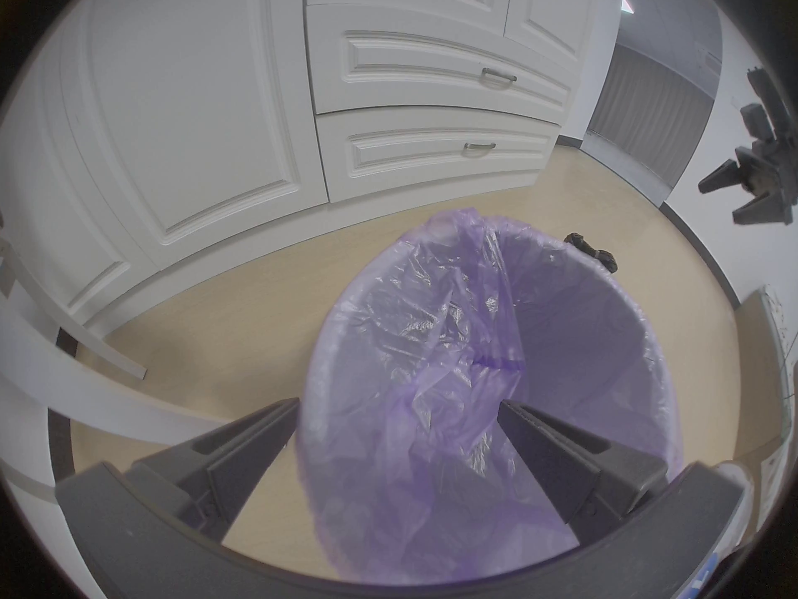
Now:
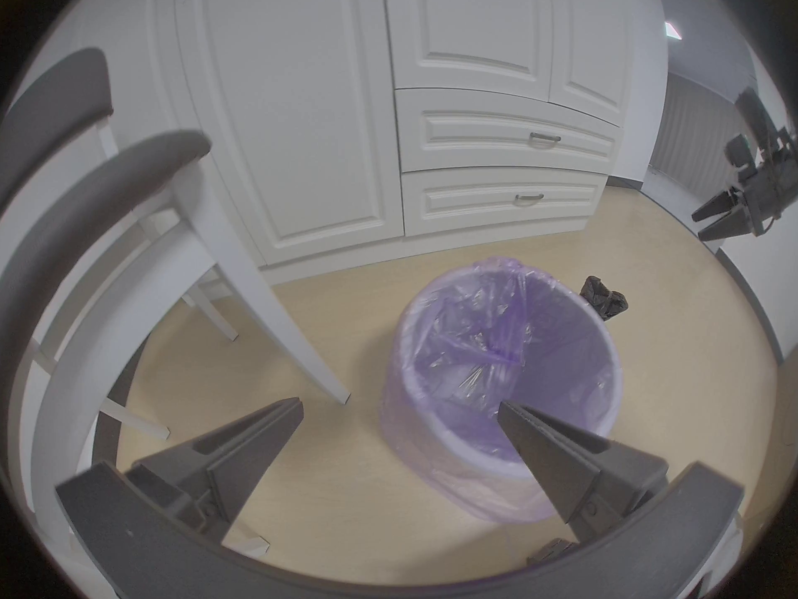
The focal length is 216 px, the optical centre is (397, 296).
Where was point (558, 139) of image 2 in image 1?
[514, 80]
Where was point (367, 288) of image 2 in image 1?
[290, 278]
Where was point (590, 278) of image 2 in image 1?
[571, 236]
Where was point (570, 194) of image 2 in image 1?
[523, 144]
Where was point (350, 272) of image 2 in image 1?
[267, 260]
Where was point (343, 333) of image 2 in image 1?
[266, 346]
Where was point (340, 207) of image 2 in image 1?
[235, 174]
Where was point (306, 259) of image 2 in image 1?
[207, 253]
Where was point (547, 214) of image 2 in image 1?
[499, 167]
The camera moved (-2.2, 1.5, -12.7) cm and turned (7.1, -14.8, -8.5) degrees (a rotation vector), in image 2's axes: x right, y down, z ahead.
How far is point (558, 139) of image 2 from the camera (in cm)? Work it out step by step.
Match in image 1: (514, 80)
Lens distortion: too large to triangulate
Estimated depth ≈ 41.6 cm
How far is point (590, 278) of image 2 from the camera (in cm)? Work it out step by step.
Match in image 1: (571, 236)
Lens distortion: too large to triangulate
Estimated depth ≈ 33.3 cm
